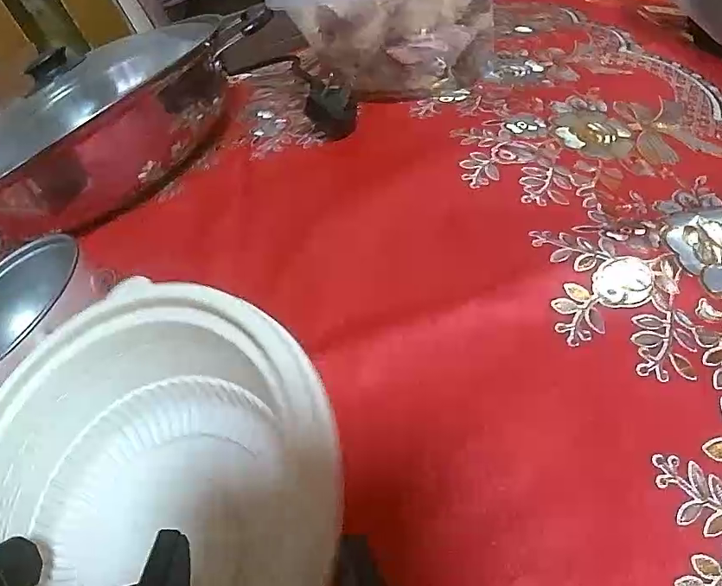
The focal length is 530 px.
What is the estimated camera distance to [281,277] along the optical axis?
243mm

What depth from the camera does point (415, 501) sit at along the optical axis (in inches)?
5.92

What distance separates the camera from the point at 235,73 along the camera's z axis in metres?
0.489

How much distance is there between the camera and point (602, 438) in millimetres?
150

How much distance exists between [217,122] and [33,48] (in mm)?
668

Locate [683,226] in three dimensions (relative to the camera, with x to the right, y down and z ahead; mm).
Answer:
(143, -36, 204)

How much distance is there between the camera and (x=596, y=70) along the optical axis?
0.328 metres

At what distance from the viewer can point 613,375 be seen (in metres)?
0.164

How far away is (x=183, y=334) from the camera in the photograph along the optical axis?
0.155 meters

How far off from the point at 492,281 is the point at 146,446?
143 mm

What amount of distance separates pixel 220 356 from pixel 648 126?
0.267m

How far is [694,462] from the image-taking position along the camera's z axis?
135 mm

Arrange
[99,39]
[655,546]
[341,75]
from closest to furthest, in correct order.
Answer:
[655,546], [341,75], [99,39]

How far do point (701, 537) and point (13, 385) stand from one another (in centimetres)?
22.7

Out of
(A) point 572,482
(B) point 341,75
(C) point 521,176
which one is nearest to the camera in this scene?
(A) point 572,482

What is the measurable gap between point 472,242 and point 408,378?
7.4 cm

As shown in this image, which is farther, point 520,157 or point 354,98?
point 354,98

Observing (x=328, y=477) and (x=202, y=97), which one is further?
(x=202, y=97)

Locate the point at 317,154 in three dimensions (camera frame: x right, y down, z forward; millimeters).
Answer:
(-24, -86, 321)

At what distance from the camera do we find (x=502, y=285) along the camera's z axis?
205 mm

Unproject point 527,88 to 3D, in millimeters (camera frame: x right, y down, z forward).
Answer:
(112, -137, 323)

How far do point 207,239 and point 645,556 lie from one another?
0.829 feet

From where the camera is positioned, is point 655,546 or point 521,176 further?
point 521,176
